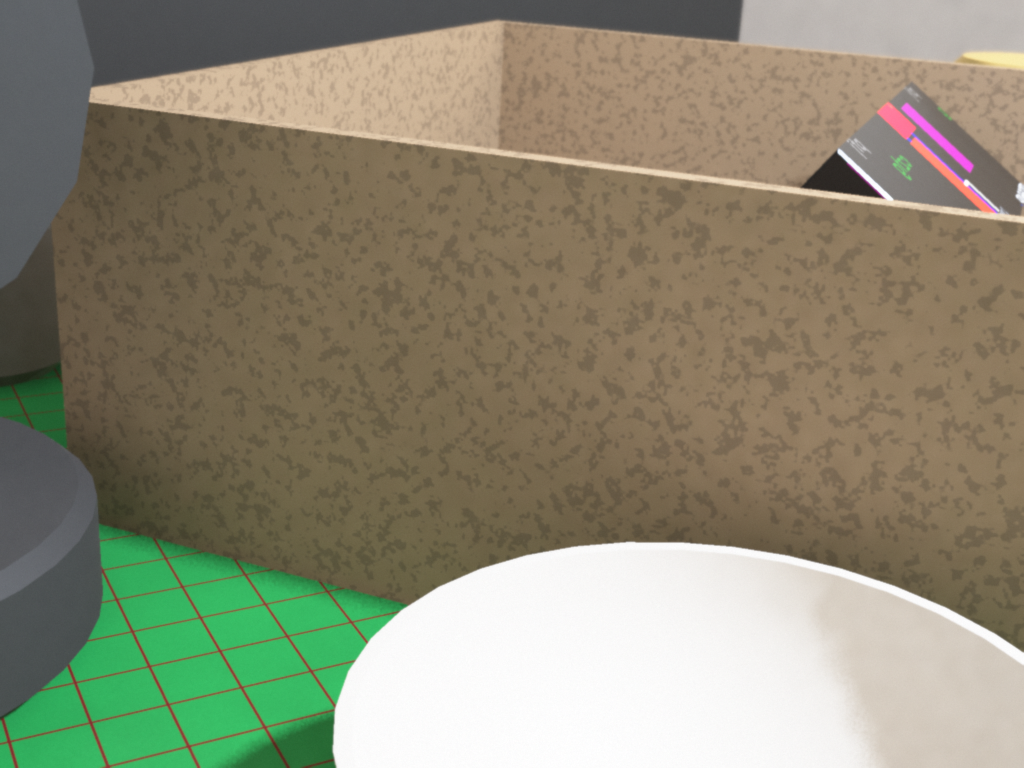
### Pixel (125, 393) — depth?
35.9 centimetres

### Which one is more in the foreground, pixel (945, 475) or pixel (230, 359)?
pixel (945, 475)

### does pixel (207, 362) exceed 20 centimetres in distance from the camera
yes

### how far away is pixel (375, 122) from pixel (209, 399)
18.2 centimetres

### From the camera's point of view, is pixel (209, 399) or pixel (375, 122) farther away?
pixel (375, 122)

